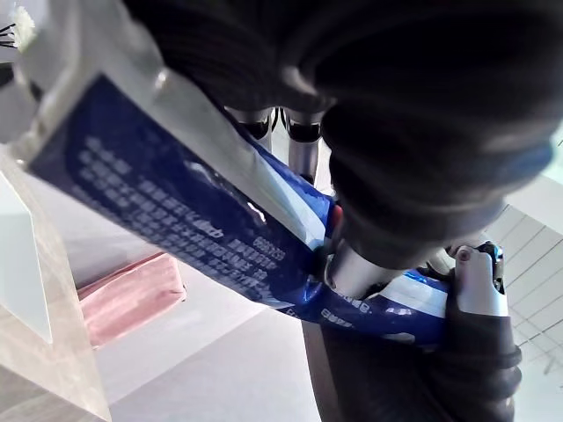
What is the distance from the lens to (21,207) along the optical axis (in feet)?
1.476

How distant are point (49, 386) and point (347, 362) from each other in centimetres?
38.3

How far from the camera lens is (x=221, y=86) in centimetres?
7.1

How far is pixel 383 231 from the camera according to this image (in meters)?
0.071

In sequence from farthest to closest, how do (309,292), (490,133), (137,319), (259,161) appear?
(137,319), (309,292), (259,161), (490,133)

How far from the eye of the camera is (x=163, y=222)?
71 millimetres

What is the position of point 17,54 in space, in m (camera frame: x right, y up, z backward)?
(-0.055, 0.033, -0.052)

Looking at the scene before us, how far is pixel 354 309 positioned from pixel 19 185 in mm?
644

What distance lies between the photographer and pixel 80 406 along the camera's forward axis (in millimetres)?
374

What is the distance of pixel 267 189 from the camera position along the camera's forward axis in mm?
81

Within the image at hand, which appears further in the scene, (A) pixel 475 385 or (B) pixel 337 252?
(A) pixel 475 385

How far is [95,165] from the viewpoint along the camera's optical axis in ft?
0.199

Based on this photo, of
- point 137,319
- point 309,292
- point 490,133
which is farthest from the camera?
point 137,319

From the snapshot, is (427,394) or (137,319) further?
(137,319)

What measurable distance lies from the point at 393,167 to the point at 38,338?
0.407 m

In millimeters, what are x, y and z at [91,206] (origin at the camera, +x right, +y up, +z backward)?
(-50, 3, -67)

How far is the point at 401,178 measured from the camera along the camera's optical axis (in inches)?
2.38

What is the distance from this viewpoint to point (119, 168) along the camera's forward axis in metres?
0.062

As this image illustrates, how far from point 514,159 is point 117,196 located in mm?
92

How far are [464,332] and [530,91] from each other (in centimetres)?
12.9

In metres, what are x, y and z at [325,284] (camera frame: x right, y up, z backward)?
(0.014, -0.025, -0.104)

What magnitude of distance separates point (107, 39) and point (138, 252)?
0.948 m
